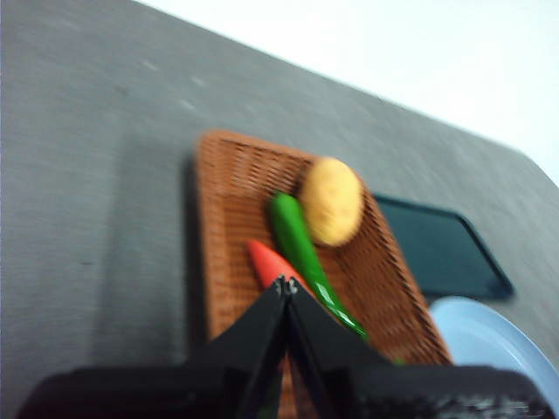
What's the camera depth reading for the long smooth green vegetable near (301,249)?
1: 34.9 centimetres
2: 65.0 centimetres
1
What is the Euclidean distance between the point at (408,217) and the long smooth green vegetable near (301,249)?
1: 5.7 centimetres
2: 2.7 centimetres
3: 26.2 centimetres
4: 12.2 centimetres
3
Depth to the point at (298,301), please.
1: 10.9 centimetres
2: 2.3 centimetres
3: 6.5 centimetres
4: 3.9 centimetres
1
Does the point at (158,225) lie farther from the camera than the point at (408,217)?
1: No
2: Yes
1
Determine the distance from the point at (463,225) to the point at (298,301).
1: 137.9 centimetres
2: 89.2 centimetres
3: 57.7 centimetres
3
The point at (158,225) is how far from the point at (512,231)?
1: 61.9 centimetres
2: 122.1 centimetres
1
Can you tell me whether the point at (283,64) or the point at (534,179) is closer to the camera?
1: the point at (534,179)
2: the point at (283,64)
2
